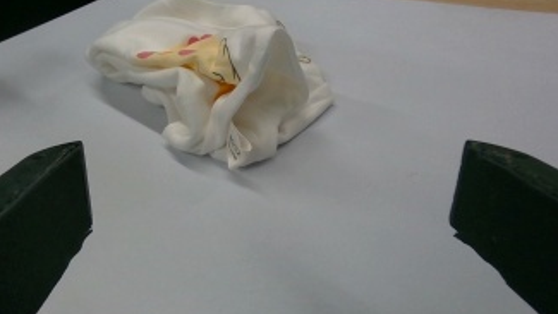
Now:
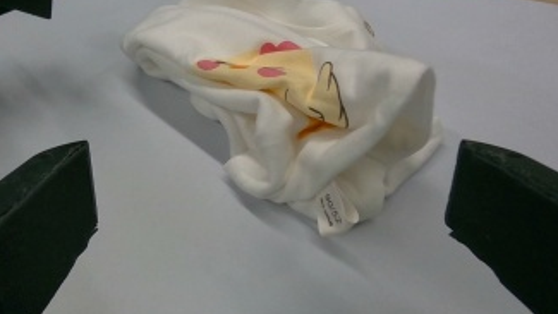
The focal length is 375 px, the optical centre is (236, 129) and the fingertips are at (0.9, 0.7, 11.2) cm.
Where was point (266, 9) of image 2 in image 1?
[198, 16]
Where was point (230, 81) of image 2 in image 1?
[160, 64]
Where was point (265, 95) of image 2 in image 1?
[183, 69]
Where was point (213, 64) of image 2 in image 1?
[149, 53]
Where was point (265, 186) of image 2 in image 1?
[187, 139]
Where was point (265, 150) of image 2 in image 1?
[184, 109]
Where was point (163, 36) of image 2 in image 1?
[114, 39]
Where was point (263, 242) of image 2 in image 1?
[191, 186]
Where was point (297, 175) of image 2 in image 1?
[211, 128]
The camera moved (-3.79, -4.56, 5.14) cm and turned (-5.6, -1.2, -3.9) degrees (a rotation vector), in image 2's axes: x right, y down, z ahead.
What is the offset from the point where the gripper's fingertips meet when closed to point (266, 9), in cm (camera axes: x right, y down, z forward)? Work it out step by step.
Match in image 1: (198, 16)
Lens distortion: small
Without the rotation = (198, 16) rotated by (5.6, 1.2, 3.9) degrees = (214, -27)
Shift in x = 214 - 266 = -52 px
Pixels from centre = 214 - 236 = -22 px
Depth = (focal length * move right - pixels from centre * move ahead) / shift = (375 * (-3.79) - (-22) * 5.14) / (-52) = (-1421.25 - (-113.08)) / (-52) = -1308.17 / (-52) = 25.2 cm
Right of the camera = (x - centre x) * depth / focal length = (266 - 236) * 25.2 / 375 = 2.0 cm
Down from the camera = (y - centre y) * depth / focal length = (9 - 129) * 25.2 / 375 = -8.1 cm
Offset = (right, down, depth) - fingertips = (2.0, -8.1, 25.2) - (0.9, 0.7, 11.2) = (1.1, -8.8, 14.0) cm
Between the fingers? no
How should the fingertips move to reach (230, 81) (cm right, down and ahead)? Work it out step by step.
Match in image 1: (160, 64)
Lens distortion: small
Without the rotation = (160, 64) rotated by (5.6, 1.2, 3.9) degrees = (172, 21)
Shift in y = 21 - 81 = -60 px
Pixels from centre = 21 - 129 = -108 px
Depth = (focal length * move down - pixels from centre * move ahead) / shift = (375 * (-4.56) - (-108) * 5.14) / (-60) = (-1710 - (-555.12)) / (-60) = -1154.88 / (-60) = 19.2 cm
Right of the camera = (x - centre x) * depth / focal length = (230 - 236) * 19.2 / 375 = -0.3 cm
Down from the camera = (y - centre y) * depth / focal length = (81 - 129) * 19.2 / 375 = -2.5 cm
Offset = (right, down, depth) - fingertips = (-0.3, -2.5, 19.2) - (0.9, 0.7, 11.2) = (-1.2, -3.2, 8.0) cm
Between the fingers? no
